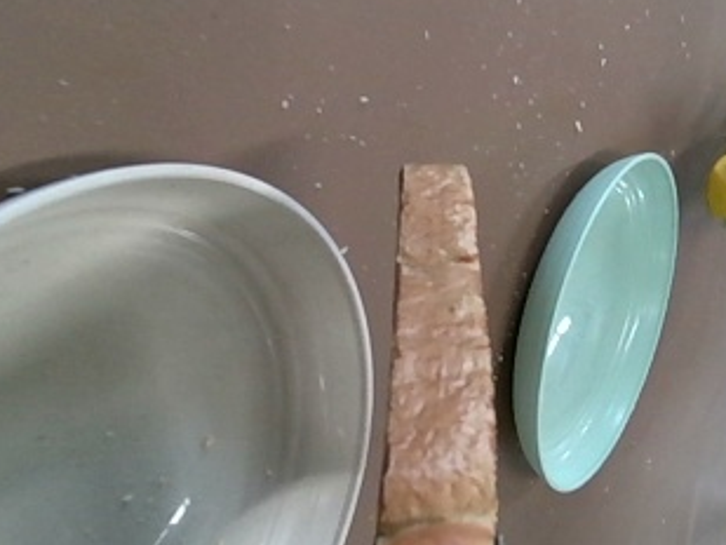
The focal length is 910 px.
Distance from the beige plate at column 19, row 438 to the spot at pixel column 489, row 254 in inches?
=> 9.5
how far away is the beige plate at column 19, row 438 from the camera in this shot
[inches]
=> 8.8
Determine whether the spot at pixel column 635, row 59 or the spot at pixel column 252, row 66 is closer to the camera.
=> spot at pixel column 252, row 66
